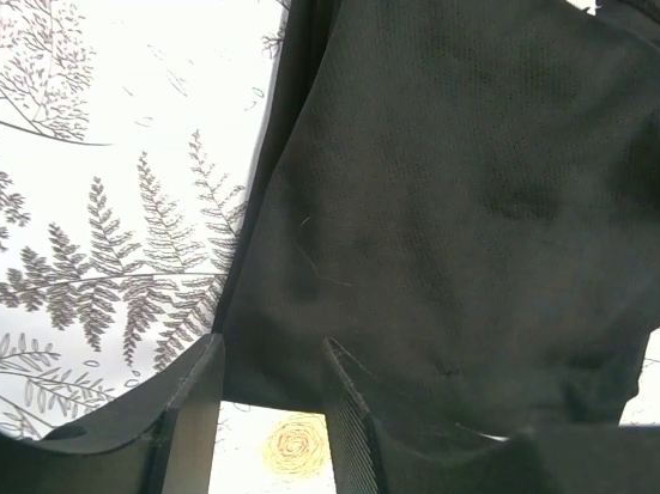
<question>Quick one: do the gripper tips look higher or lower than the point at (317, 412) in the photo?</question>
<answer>Higher.</answer>
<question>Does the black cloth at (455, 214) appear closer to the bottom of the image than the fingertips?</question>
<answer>No.</answer>
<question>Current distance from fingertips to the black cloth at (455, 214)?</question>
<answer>Approx. 90 millimetres.</answer>
